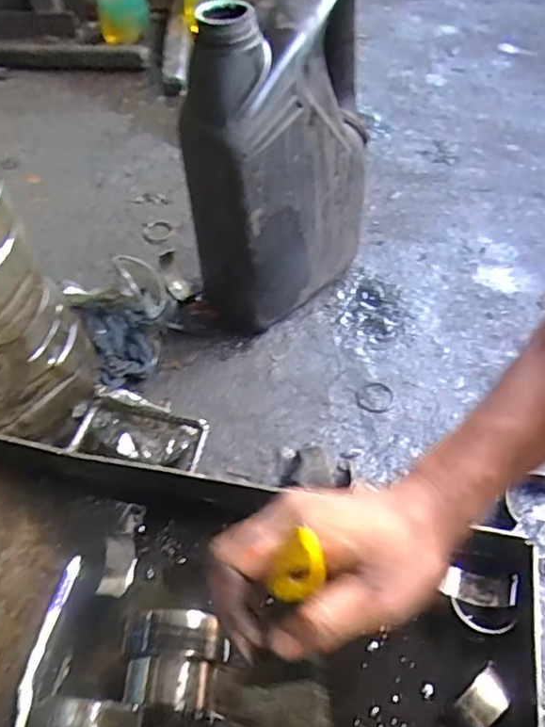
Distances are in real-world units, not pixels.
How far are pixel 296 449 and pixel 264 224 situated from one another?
0.234 meters

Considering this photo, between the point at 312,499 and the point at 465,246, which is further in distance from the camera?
the point at 465,246

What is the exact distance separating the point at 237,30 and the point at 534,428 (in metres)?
0.368

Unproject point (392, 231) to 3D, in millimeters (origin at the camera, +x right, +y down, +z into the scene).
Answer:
(172, -188, 827)

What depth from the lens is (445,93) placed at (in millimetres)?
1069

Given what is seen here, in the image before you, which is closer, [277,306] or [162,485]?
[162,485]

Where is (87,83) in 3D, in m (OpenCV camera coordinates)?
(-0.352, -0.532, 1.092)

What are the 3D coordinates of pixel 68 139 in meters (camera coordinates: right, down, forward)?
(-0.381, -0.417, 1.071)

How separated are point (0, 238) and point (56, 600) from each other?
0.313 m

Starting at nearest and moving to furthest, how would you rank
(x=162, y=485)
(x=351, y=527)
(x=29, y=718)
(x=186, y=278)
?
(x=351, y=527), (x=29, y=718), (x=162, y=485), (x=186, y=278)

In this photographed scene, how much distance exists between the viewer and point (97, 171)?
0.938m

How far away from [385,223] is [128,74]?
58.2 centimetres

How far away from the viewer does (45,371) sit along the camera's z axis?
0.551m

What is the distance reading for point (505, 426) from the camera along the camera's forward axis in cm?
31.7

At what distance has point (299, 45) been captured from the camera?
49.1 centimetres

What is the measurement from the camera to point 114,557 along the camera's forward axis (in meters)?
0.528

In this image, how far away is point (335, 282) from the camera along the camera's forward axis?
0.756 metres

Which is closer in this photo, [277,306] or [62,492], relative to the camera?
[62,492]

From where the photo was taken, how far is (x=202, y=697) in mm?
389

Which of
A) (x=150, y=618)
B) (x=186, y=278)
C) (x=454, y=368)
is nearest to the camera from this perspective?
(x=150, y=618)

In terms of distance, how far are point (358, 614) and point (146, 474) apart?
0.311 m

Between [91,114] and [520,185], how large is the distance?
767 millimetres

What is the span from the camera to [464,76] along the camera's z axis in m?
1.055
